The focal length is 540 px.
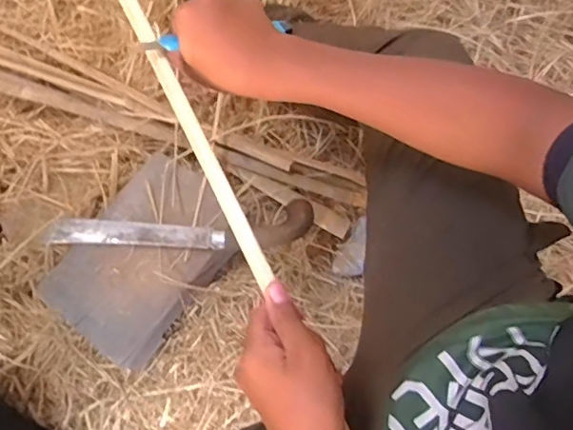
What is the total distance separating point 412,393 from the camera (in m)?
0.41

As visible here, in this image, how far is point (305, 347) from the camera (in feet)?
1.29

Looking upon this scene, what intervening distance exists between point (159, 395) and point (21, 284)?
0.934 feet

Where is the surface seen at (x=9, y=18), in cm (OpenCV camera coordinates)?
(-50.6, -35.9, 97.9)

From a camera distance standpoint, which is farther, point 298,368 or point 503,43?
point 503,43

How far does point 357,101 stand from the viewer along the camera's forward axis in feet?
1.48

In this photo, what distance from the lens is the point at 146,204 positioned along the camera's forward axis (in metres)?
0.79

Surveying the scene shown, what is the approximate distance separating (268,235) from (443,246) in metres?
0.28

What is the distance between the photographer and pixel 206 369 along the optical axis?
0.78 m

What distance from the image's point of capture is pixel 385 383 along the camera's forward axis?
513 millimetres

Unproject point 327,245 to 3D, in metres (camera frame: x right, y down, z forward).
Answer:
(0.067, 0.050, 0.870)

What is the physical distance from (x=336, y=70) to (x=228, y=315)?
0.46 meters

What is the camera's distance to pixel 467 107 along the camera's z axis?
16.46 inches

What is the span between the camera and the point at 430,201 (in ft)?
1.83

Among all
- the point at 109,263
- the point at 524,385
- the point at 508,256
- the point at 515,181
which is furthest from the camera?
the point at 109,263

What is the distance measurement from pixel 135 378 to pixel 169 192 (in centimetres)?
27.6

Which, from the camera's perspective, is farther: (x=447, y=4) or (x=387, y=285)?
(x=447, y=4)

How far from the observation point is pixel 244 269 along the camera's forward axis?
810mm

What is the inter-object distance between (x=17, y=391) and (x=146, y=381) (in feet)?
0.67

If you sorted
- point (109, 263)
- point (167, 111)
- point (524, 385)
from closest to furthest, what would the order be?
1. point (524, 385)
2. point (109, 263)
3. point (167, 111)

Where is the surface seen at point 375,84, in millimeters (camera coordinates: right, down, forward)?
(73, -107, 440)

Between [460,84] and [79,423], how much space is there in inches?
26.93

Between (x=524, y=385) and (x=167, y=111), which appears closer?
(x=524, y=385)
